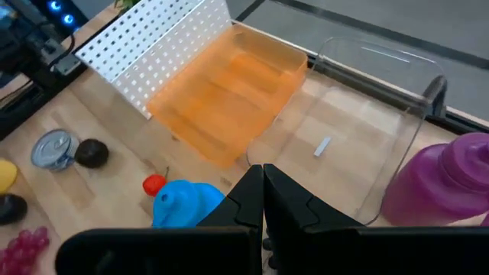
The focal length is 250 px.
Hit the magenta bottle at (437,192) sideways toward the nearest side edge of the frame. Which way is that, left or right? right
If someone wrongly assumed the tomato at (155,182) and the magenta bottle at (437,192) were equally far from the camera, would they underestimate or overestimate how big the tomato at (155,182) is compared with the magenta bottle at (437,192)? underestimate
